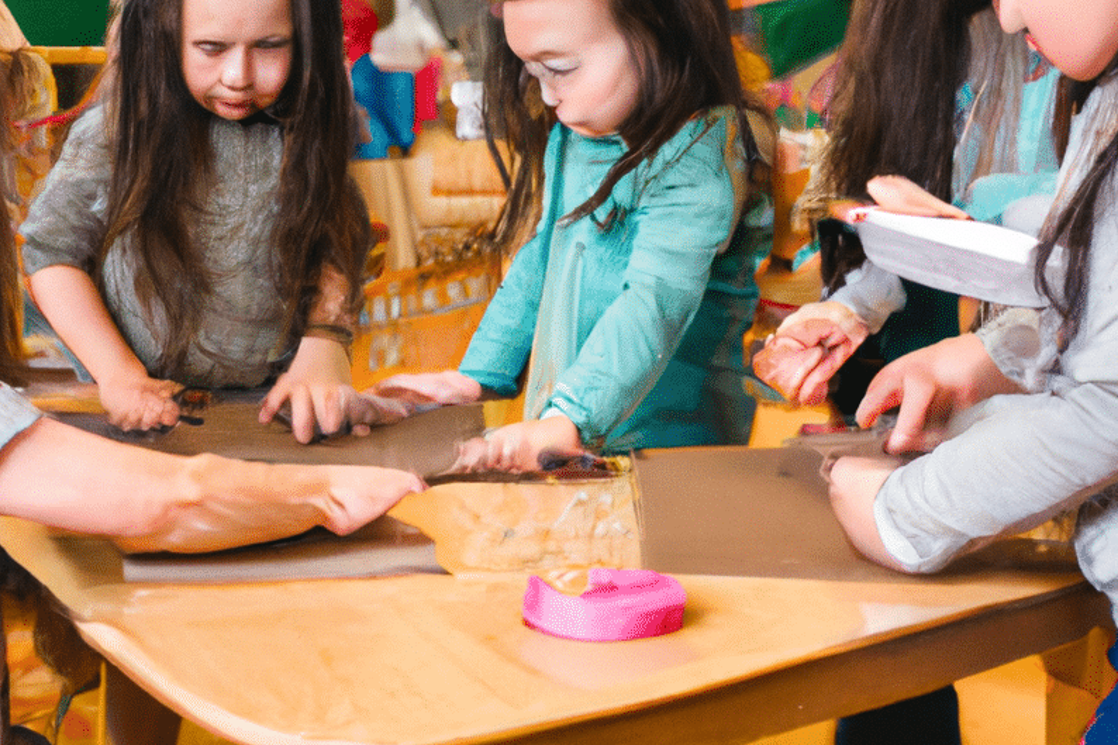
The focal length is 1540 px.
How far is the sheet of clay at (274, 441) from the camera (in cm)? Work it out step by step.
Edges: (52, 414), (478, 436)
Actual size ≈ 28.9 cm
Size in pixels = √((478 - 52)² + (436 - 414)²) = 427 px
Distance from the camera = focal length × actual size / size in pixels = 1540 × 28.9 / 427 = 104.2 cm
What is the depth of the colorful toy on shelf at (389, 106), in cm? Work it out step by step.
Edges: (367, 53), (367, 159)
Actual size ≈ 24.7 cm
Size in pixels = 159 - 53 = 106 px
Distance from the camera = focal length × actual size / size in pixels = 1540 × 24.7 / 106 = 358.8 cm
